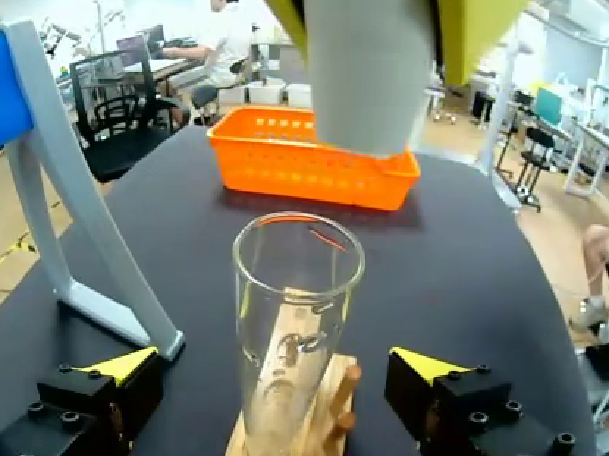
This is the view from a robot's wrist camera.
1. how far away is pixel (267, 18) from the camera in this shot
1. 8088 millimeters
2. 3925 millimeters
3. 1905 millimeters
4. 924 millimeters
2
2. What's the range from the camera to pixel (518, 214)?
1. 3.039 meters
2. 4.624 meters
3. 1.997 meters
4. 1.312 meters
3
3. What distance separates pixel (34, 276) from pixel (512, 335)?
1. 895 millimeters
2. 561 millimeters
2
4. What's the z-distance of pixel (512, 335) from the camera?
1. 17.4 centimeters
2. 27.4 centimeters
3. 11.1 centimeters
2
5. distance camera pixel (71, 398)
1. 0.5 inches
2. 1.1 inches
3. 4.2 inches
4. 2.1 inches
4
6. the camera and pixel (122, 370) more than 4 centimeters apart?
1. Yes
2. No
1
